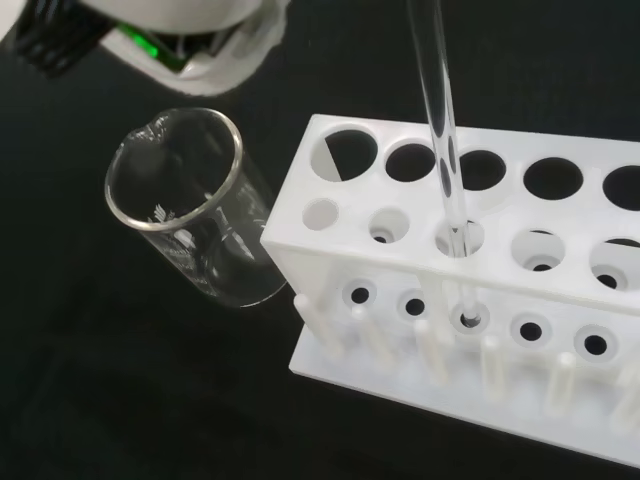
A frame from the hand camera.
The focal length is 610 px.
[INFO] more distant: the point at 421,19 or the point at 503,327: the point at 503,327
[INFO] more distant: the point at 580,107 or the point at 607,280: the point at 580,107
[INFO] more distant: the point at 312,44 or the point at 122,162: the point at 312,44
[INFO] lens-to-point at 77,280 distance: 38.7 cm
[INFO] Euclidean the point at 503,327–the point at 122,162: 20.1 cm
[INFO] line length the point at 421,19 to the point at 77,280: 30.3 cm
